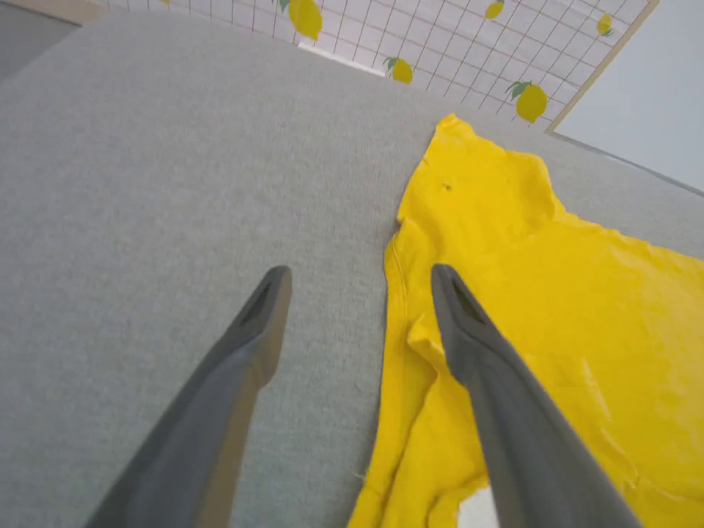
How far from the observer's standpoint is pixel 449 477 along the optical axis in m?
0.177

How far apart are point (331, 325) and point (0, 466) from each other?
0.512ft

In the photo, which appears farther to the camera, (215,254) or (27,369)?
(215,254)

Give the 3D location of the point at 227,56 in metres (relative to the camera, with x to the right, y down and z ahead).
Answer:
(-0.118, -0.197, 0.326)

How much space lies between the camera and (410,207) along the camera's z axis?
263mm

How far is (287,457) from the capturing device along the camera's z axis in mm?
168

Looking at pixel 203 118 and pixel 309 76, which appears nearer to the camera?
pixel 203 118

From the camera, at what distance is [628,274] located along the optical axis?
29.5 cm

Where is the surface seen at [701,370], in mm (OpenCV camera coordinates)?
(267, 82, 266)

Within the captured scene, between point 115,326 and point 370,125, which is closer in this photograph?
point 115,326

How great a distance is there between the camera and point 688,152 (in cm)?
113.8

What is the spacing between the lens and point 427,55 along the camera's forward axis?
812 mm

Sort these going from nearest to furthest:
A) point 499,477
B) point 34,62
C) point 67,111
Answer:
point 499,477 < point 67,111 < point 34,62

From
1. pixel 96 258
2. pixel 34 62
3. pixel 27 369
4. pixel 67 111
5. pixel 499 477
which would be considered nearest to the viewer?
pixel 499 477

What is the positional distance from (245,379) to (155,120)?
25.4cm

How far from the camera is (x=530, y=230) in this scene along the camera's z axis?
0.289m

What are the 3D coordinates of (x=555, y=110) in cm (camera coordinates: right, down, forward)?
(51.2, -38.8, 88.0)

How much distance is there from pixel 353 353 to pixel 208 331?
0.256ft

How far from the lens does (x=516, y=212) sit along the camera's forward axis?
0.978 ft

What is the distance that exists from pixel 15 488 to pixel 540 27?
3.323 ft

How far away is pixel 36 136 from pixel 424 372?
0.290m

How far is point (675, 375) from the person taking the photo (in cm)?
25.5

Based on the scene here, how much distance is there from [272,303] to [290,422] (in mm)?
108
